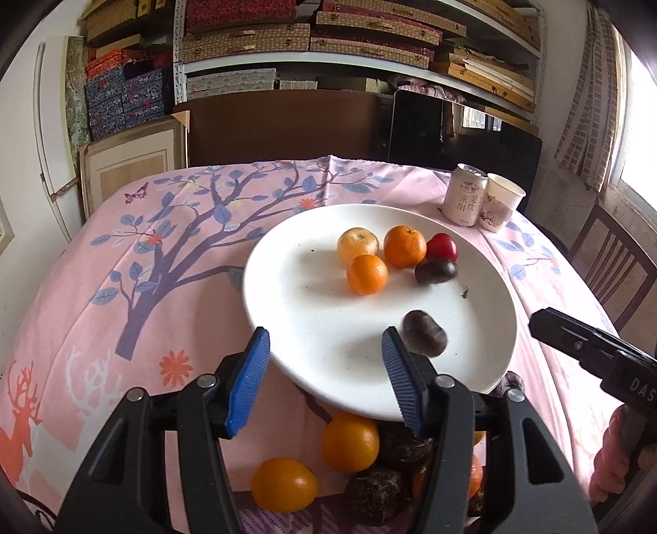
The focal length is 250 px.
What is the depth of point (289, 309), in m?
0.21
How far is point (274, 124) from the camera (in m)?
0.90
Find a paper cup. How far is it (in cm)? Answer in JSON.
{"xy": [505, 195], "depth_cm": 30.6}
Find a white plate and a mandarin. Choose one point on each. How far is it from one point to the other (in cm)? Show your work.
White plate: at (325, 330), depth ≈ 20.1 cm
Mandarin: at (405, 245), depth ≈ 24.1 cm
Difference across the image ≈ 10.8 cm
Depth difference = 24.1 - 20.1 = 4.0 cm
Straight-line distance = √(difference across the image² + depth difference²) = √(10.8² + 4.0²) = 11.5 cm
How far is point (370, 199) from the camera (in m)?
0.39
